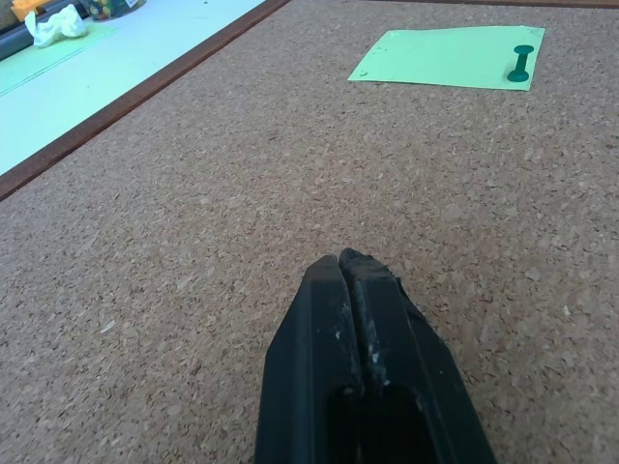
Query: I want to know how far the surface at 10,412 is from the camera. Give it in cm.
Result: The surface at 10,412 sits about 10.2 centimetres away.
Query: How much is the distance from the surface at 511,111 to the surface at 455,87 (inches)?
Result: My estimate is 1.1 inches.
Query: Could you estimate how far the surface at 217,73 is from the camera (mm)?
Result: It's roughly 211 millimetres from the lens.
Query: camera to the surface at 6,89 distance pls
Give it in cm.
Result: Close to 31.0 centimetres.
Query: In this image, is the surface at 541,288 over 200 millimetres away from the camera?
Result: nope
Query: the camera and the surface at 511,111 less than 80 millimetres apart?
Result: nope
